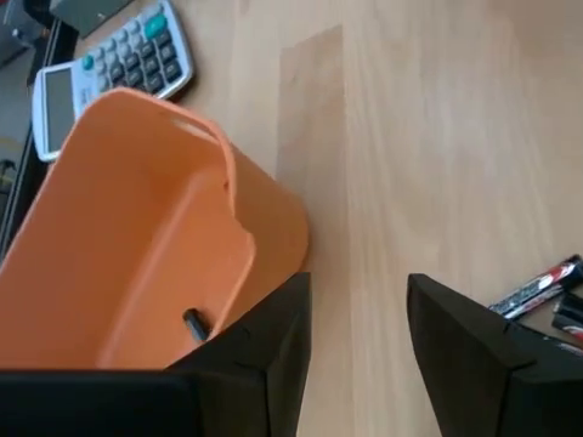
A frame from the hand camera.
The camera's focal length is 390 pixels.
Does the end effector need a leftward or rightward shift to align with the orange bin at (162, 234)? Left.
Going 40 cm along the direction the fingers point: short of the orange bin still? (Y/N) N.
